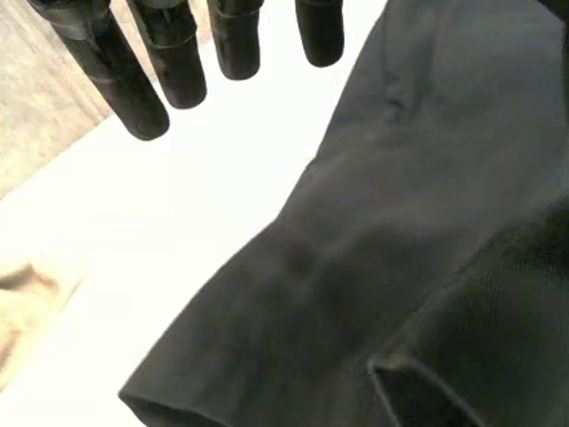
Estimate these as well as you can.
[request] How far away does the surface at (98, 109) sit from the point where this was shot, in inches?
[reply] 28 inches
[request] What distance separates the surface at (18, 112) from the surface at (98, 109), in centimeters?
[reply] 9 centimeters
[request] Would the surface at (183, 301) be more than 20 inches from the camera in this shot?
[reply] No
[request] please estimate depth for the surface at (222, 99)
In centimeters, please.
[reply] 55 centimeters
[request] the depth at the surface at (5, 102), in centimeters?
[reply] 65 centimeters
